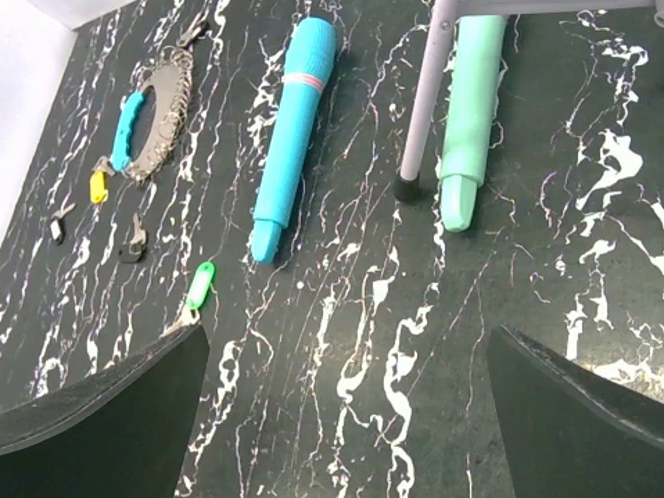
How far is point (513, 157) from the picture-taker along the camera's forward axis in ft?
1.285

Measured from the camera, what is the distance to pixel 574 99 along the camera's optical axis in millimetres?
380

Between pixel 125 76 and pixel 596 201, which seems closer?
pixel 596 201

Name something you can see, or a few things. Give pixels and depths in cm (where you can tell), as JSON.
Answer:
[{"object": "keyring", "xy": [142, 136]}, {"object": "green key", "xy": [198, 285], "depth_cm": 53.5}]

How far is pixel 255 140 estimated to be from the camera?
56.9cm

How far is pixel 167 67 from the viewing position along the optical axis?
2.358 ft

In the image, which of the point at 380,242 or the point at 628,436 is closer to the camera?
the point at 628,436

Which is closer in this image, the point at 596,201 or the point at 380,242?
the point at 596,201

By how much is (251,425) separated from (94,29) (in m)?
0.753

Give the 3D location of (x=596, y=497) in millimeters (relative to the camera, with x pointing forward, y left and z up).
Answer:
(82, -42, -39)

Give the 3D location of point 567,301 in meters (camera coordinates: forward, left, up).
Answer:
(0.335, -0.148, -0.033)

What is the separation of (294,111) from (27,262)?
496 millimetres

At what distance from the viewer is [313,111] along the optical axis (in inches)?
19.99

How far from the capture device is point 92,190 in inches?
28.36

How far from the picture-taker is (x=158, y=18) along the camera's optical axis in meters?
0.791

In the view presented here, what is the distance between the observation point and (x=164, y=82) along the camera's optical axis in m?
0.711

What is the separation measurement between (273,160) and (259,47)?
0.198m

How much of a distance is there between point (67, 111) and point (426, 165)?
0.663m
